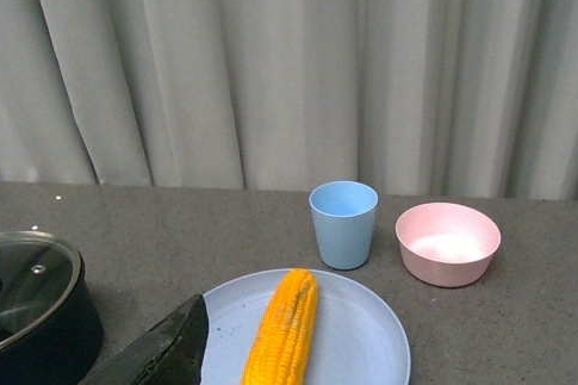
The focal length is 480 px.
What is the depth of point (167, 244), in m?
0.605
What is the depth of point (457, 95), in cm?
68.0
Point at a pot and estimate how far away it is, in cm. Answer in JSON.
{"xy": [37, 325], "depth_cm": 36.4}
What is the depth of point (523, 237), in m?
0.624
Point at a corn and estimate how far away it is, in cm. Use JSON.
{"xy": [275, 366], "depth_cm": 37.3}
